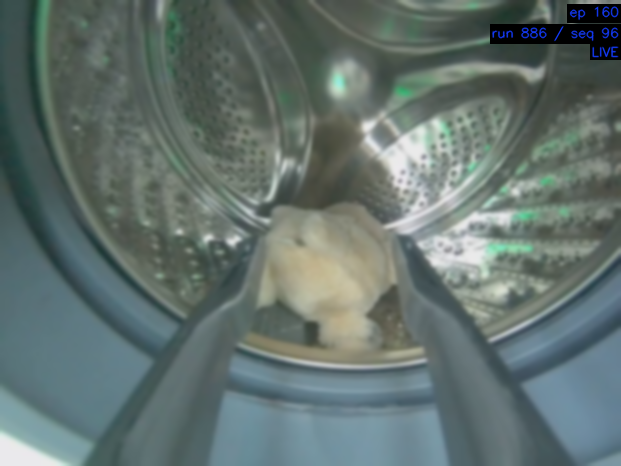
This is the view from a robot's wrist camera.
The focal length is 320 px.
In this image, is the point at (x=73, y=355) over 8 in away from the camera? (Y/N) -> N
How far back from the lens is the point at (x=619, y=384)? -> 5.7 in
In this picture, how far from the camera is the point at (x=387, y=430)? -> 7.4 in
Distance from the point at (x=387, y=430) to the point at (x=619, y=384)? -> 5.1 in
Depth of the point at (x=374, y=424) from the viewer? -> 7.6 in
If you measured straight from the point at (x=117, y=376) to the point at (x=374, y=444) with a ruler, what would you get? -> 5.6 in
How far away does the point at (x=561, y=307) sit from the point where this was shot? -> 7.4 in
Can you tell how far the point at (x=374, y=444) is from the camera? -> 7.2 in
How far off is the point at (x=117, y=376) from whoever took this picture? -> 5.6 in
